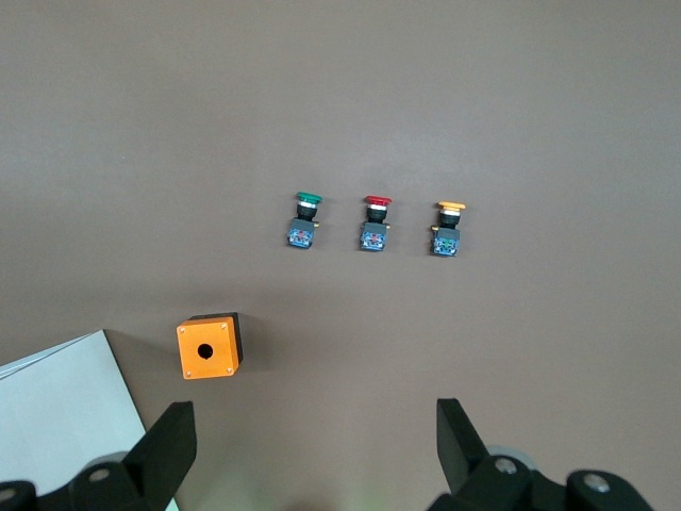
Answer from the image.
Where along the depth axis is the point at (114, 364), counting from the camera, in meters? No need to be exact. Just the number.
0.63
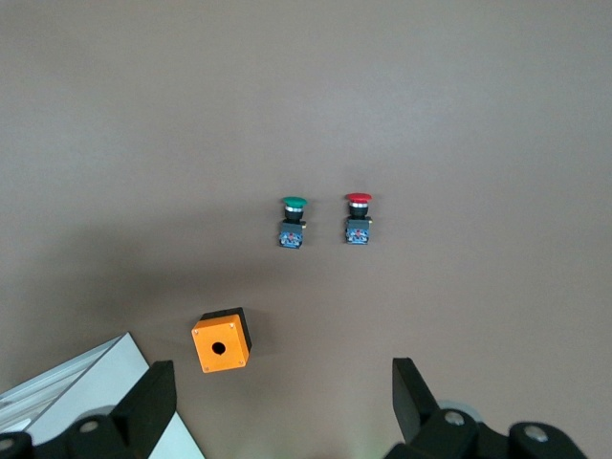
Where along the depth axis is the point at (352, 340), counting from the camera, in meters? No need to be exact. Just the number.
0.65
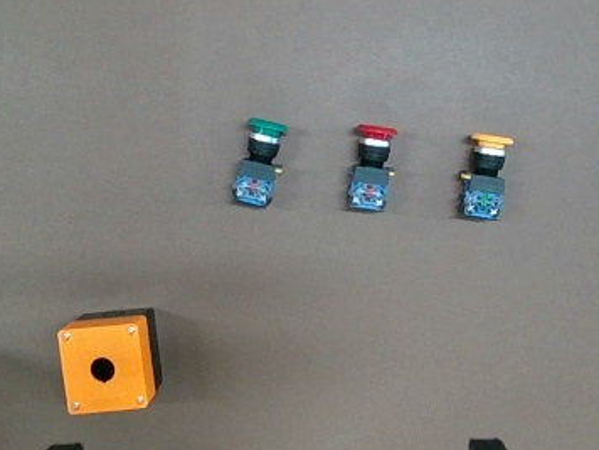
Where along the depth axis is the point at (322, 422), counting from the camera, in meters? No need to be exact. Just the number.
0.65
